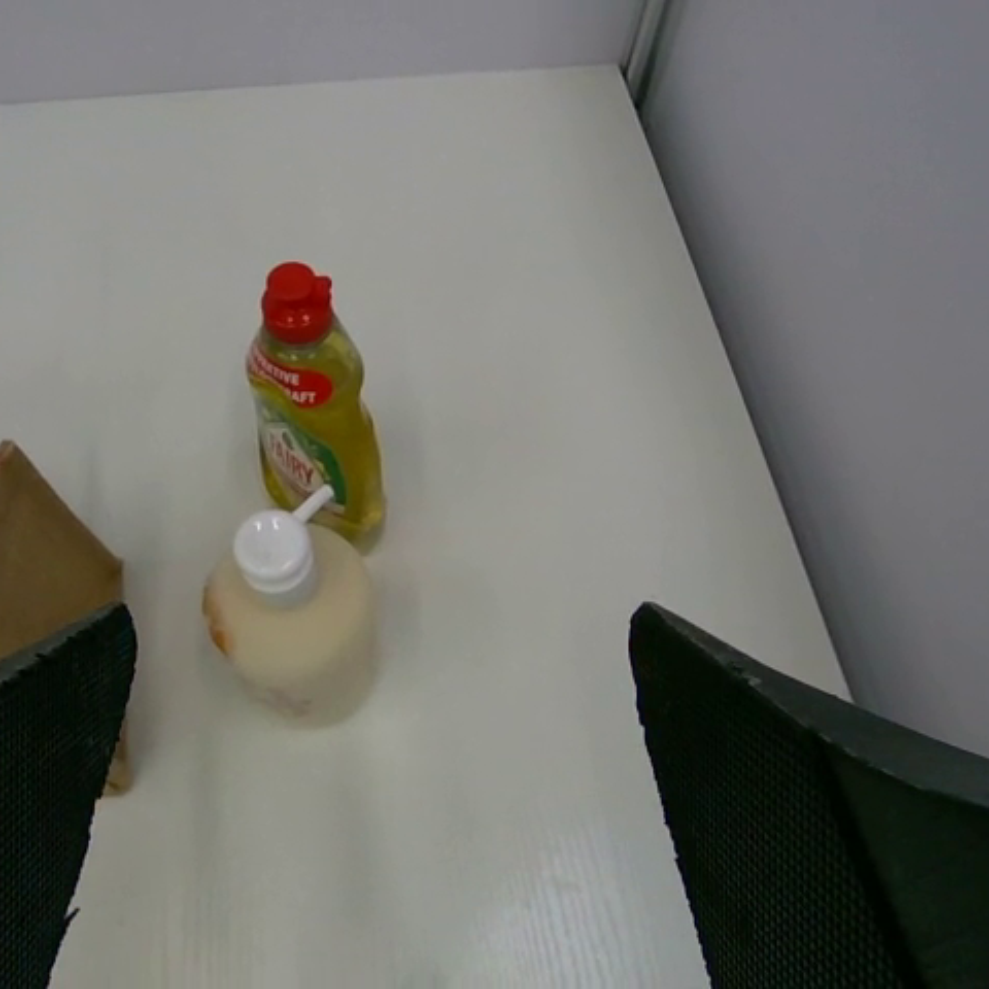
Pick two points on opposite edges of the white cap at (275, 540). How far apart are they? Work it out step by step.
Real size ≈ 2.9 cm
Opposite edges: (237, 533), (310, 547)
Size in the image = √((310 - 237)² + (547 - 533)²) = 74 px
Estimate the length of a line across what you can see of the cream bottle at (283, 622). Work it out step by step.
Real size ≈ 7.3 cm
Opposite edges: (218, 650), (372, 586)
Size in the image = √((372 - 218)² + (650 - 586)²) = 167 px
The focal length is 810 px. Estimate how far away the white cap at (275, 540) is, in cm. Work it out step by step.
Depth = focal length × real size / size in the image = 810 × 2.9 / 74 = 31.7 cm
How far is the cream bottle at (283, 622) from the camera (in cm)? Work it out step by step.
Depth = focal length × real size / size in the image = 810 × 7.3 / 167 = 35.4 cm
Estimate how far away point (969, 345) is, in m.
0.39
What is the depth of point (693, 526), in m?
0.51
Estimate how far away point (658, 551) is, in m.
0.50
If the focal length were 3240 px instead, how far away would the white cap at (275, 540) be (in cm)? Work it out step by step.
Depth = focal length × real size / size in the image = 3240 × 2.9 / 74 = 127.0 cm
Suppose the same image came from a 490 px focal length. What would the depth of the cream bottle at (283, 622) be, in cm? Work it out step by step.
Depth = focal length × real size / size in the image = 490 × 7.3 / 167 = 21.4 cm
